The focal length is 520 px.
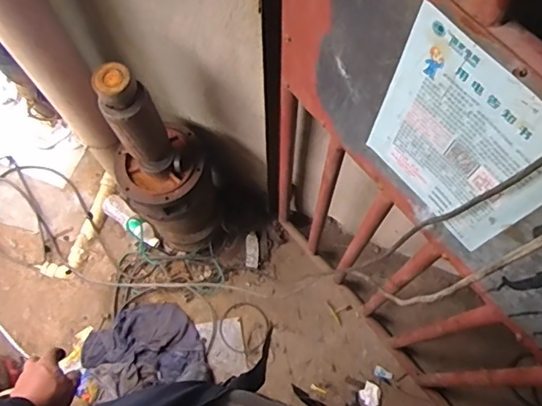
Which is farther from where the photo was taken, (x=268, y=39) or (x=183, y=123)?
(x=183, y=123)

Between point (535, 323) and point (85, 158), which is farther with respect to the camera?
point (85, 158)

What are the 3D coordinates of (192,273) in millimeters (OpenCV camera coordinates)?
(-242, 216, 1580)

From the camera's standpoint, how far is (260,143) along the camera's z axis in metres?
1.207

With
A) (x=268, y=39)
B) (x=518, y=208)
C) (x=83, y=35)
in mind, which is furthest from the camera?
(x=83, y=35)

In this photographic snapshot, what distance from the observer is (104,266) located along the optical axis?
1605mm

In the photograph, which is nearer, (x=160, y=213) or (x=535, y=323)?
(x=535, y=323)

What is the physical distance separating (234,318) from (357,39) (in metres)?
1.093

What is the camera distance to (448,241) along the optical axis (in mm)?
733

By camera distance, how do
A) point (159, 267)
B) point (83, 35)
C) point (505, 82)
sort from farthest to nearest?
point (159, 267), point (83, 35), point (505, 82)

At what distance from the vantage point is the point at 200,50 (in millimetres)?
1009

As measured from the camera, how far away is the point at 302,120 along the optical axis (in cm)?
103.6

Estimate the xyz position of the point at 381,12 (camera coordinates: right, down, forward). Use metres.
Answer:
(0.116, -0.200, 0.541)

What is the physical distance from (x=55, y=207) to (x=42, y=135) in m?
0.243

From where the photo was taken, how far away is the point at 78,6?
3.352 ft

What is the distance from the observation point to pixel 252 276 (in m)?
1.582

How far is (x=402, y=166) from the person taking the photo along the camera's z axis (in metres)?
0.706

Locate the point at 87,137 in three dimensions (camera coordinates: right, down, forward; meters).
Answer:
(-0.450, -0.161, 1.267)

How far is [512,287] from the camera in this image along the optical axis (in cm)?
66.5

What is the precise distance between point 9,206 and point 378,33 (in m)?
1.489

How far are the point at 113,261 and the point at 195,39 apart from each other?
0.871 meters

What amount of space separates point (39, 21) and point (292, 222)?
0.941 m

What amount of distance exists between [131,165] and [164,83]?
20.9 centimetres
